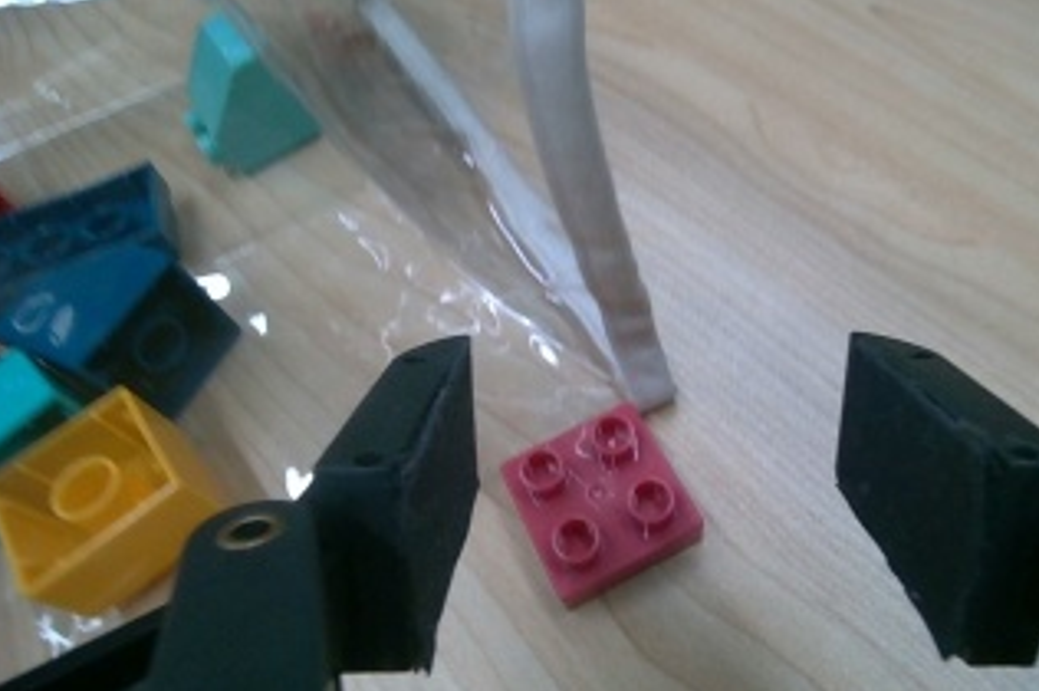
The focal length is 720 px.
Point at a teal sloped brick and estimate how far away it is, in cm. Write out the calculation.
Position in the image: (238, 97)
Edge pixels: (192, 54), (277, 158)
Apparent size = sqrt((277 - 192)**2 + (158 - 54)**2) = 134 px
True size ~ 3.8 cm
Depth = focal length * true size / apparent size = 720 * 3.8 / 134 = 20.4 cm
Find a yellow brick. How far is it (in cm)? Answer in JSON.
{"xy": [80, 501], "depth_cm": 14.4}
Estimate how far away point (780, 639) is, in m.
0.135
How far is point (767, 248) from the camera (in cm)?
18.5
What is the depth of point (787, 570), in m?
0.141
